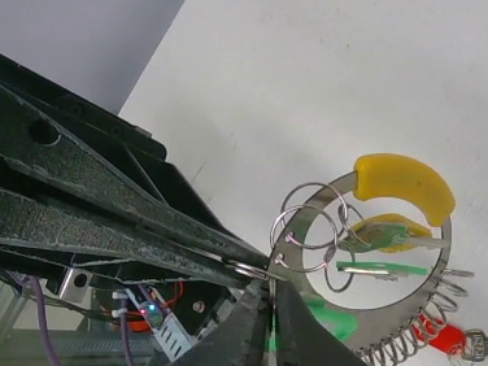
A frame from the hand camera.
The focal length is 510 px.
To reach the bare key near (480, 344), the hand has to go right.
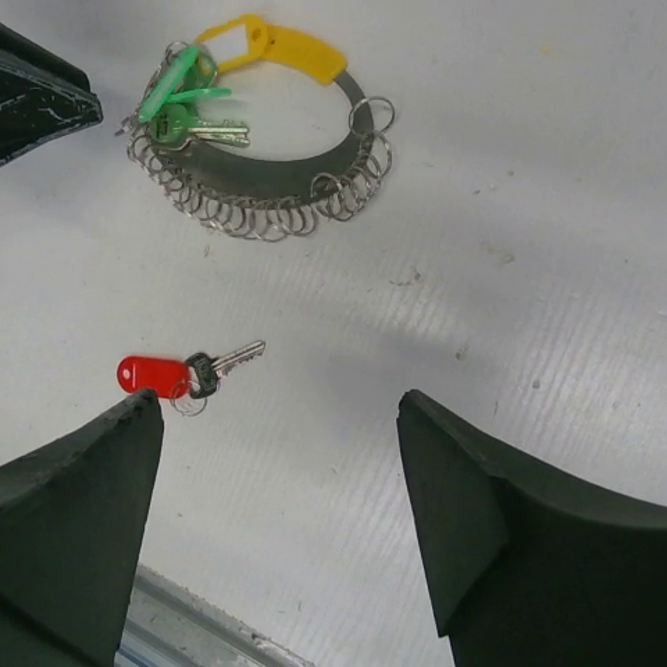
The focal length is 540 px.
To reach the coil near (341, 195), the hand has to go right.
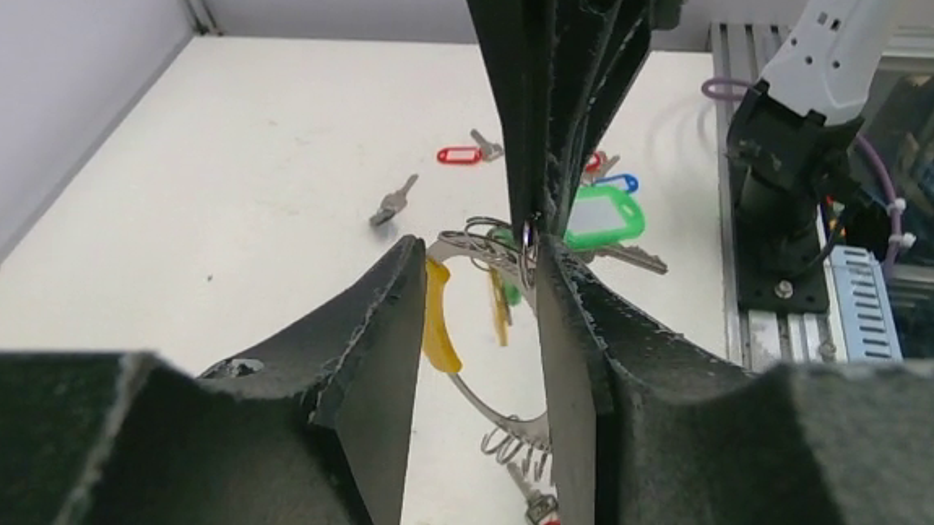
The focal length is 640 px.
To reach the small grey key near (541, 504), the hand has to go right.
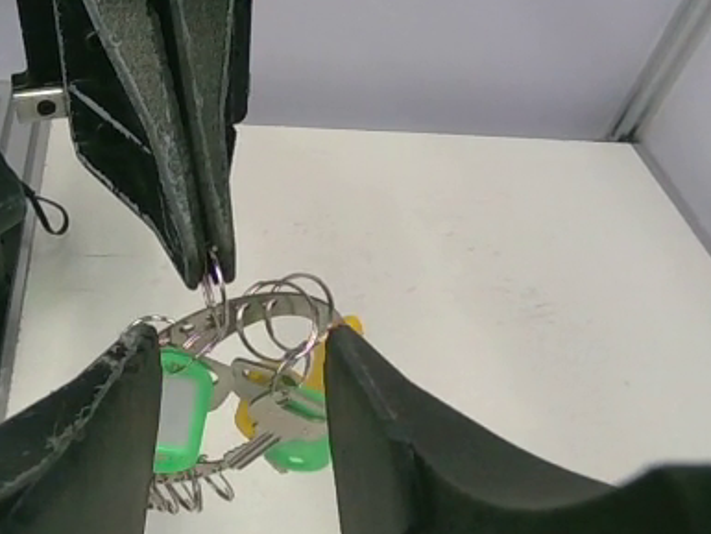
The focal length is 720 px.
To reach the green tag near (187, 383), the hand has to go left.
